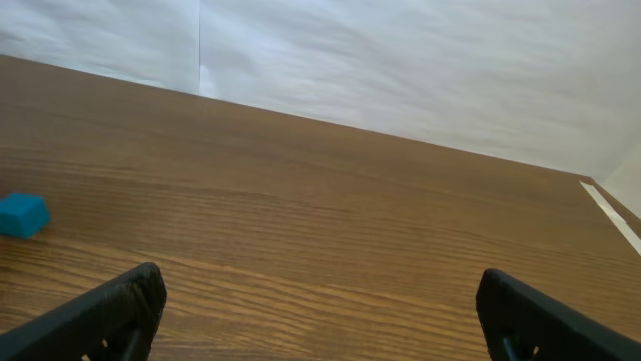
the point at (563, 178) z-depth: 25.0 inches
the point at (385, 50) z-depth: 21.7 inches
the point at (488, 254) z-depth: 15.7 inches
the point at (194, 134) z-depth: 19.4 inches
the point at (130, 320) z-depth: 3.3 inches
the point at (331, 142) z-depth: 22.1 inches
